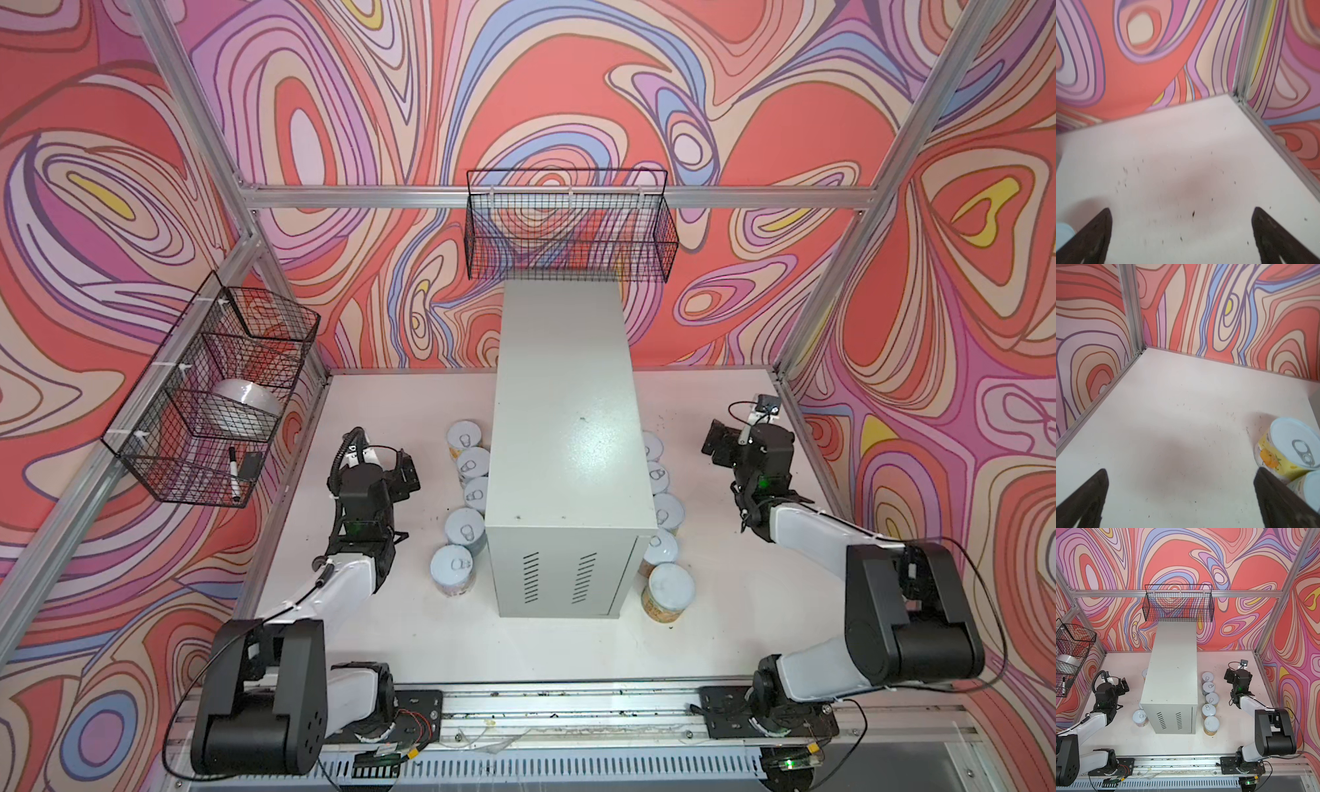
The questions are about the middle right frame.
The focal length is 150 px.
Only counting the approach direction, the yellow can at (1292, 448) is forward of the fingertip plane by 9 centimeters.
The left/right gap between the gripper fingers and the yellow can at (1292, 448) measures 16 centimeters right.
